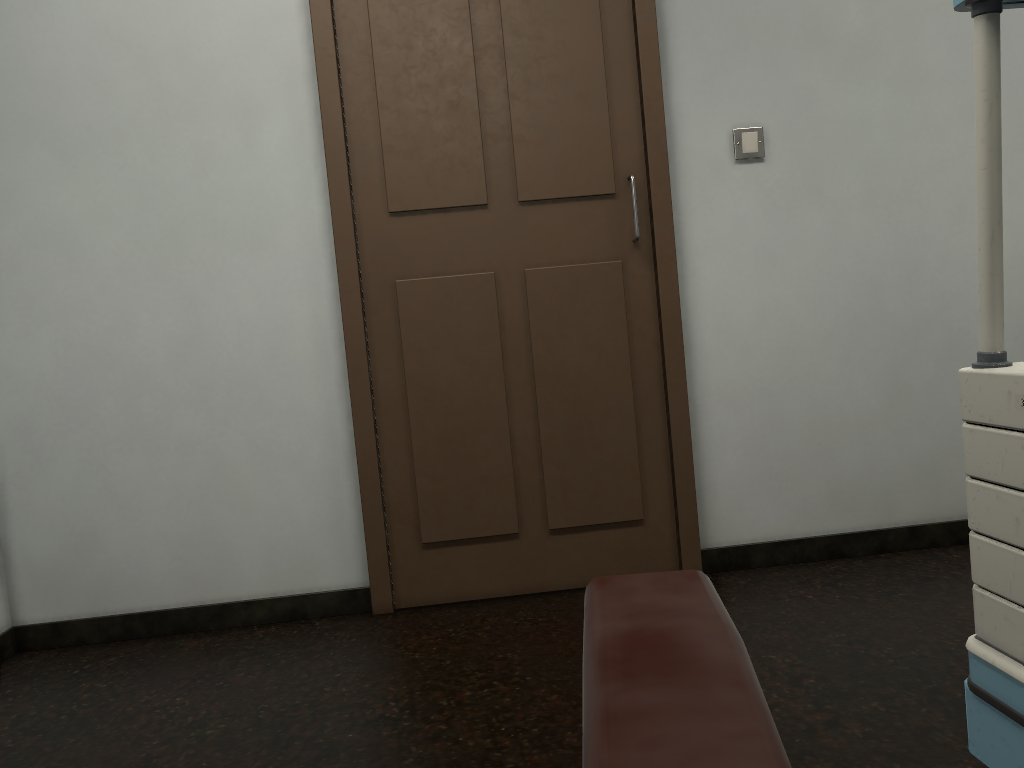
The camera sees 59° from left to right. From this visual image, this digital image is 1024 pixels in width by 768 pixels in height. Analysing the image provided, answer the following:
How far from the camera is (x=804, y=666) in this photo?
6.010 feet

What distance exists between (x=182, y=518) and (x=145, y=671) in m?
0.42

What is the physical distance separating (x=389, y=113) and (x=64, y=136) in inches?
33.69

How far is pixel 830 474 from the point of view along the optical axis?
8.439ft

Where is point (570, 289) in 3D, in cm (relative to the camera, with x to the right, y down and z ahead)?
(15.9, -25.7, 245.2)

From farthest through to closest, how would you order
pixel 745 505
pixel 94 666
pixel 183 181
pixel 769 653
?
pixel 745 505, pixel 183 181, pixel 94 666, pixel 769 653

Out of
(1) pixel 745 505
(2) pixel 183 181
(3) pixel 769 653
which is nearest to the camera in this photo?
(3) pixel 769 653

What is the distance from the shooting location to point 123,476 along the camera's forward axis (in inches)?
95.47

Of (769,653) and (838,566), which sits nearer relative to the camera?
(769,653)

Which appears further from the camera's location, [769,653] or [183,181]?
[183,181]

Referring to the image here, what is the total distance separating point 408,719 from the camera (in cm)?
175.5

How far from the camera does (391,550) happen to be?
245.9 cm

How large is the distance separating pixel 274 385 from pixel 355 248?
433 millimetres

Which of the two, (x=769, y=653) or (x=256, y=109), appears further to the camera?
(x=256, y=109)

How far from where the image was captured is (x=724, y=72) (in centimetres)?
249.2

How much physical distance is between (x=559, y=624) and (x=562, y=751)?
67.4 cm

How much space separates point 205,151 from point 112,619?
128.3cm

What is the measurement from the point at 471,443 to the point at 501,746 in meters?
0.98

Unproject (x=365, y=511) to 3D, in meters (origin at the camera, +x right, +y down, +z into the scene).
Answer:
(-0.396, 0.345, 2.433)

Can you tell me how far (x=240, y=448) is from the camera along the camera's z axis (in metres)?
2.44

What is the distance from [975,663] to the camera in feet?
4.27

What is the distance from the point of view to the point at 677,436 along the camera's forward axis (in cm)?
248.7

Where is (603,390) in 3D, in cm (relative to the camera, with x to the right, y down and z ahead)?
(25.1, 1.8, 247.3)
